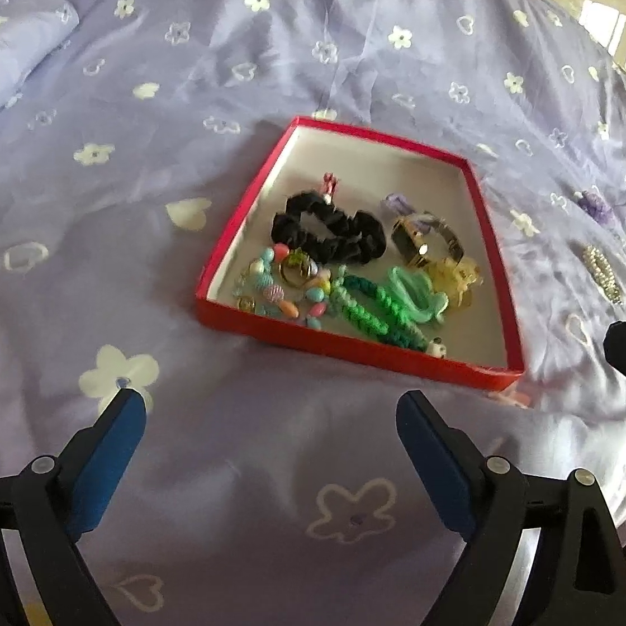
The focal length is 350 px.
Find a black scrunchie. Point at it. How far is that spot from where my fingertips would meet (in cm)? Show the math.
Where the fingertips would meet: at (270, 390), depth ≈ 13.1 cm
Black scrunchie: at (359, 241), depth ≈ 24.7 cm
Forward = object depth - fingertip depth = 24.7 - 13.1 = 11.6 cm
Right of the fingertips ≈ 6.6 cm
Down from the fingertips ≈ -7.9 cm
Distance = √(forward² + right² + down²) = √(11.6² + 6.6² + (-7.9)²) = 15.5 cm
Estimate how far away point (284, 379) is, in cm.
18.3
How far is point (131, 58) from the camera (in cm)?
40.8
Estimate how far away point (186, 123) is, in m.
0.34
